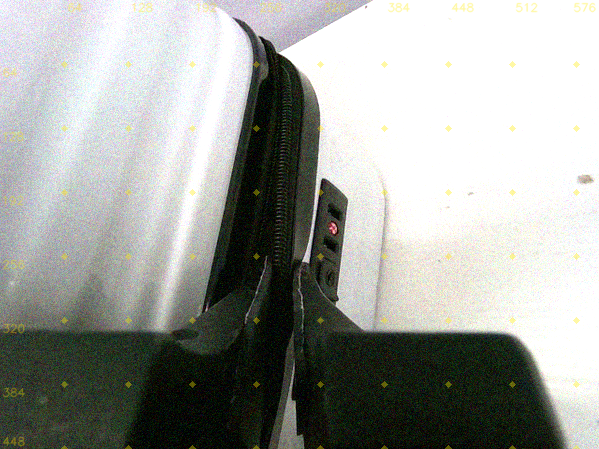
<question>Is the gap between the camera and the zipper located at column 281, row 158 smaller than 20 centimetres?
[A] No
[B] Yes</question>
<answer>B</answer>
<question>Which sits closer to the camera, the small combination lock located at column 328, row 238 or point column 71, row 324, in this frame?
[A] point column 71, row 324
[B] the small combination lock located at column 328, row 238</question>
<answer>A</answer>
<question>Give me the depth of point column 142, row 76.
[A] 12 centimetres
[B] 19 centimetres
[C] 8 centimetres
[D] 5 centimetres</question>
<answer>A</answer>
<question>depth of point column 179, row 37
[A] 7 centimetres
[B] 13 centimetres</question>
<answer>B</answer>
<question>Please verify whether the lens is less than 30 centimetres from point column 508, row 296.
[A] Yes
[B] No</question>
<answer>A</answer>
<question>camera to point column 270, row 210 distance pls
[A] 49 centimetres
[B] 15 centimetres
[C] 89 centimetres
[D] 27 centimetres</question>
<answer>B</answer>
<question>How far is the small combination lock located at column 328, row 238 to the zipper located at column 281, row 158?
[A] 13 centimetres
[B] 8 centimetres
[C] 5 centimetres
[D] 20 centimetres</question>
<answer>C</answer>
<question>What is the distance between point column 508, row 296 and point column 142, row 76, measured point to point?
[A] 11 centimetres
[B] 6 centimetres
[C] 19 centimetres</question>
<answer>C</answer>
